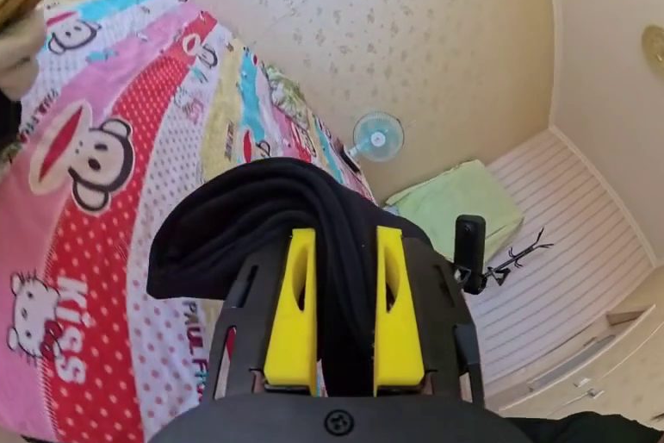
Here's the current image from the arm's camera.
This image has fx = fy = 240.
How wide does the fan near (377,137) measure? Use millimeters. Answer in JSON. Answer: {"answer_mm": 339}
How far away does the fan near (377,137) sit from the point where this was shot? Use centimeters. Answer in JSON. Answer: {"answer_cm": 154.1}
